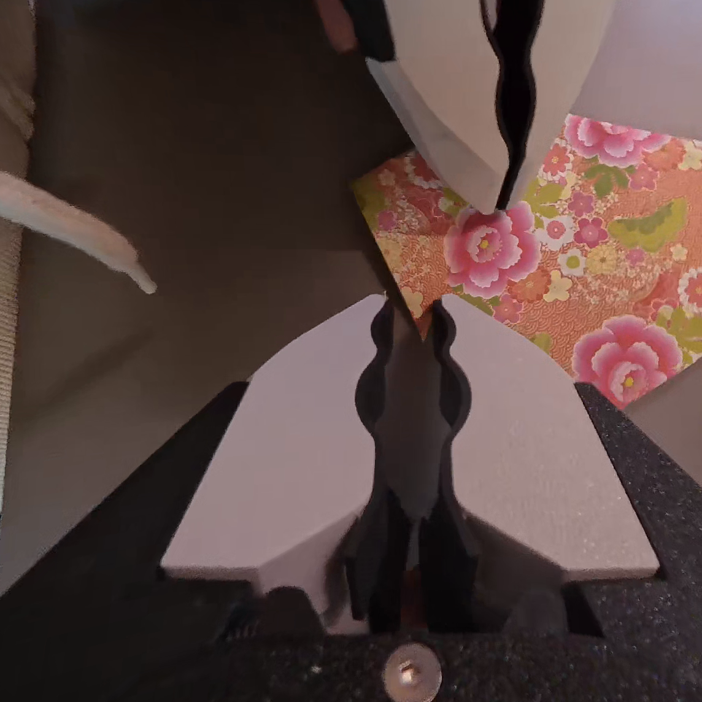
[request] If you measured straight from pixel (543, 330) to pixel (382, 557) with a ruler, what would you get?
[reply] Looks like 79 millimetres.
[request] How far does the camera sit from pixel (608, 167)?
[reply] Around 139 millimetres.
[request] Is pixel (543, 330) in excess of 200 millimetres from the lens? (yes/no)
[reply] no
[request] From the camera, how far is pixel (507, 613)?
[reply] Depth: 132 millimetres.
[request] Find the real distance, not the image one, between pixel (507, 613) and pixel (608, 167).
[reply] Around 133 millimetres, point to point.
